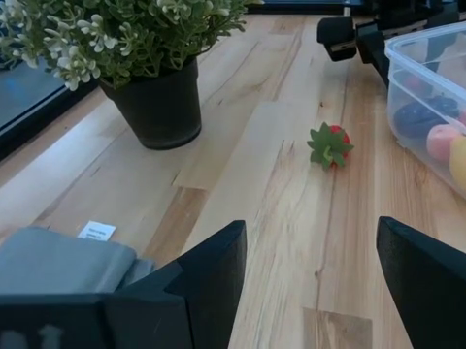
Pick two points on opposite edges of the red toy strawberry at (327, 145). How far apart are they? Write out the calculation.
Physical span ≈ 3.3 cm
Opposite edges: (311, 148), (350, 141)
Span in pixels = √((350 - 311)² + (148 - 141)²) = 40 px
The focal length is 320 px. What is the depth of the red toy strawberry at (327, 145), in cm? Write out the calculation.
Distance = focal length · physical span / span in pixels = 320 · 3.3 / 40 = 26.4 cm
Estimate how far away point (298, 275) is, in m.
0.203
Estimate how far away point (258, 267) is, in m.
0.209
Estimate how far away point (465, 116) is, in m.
0.204
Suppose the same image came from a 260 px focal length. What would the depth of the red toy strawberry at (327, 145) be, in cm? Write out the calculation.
Distance = focal length · physical span / span in pixels = 260 · 3.3 / 40 = 21.4 cm
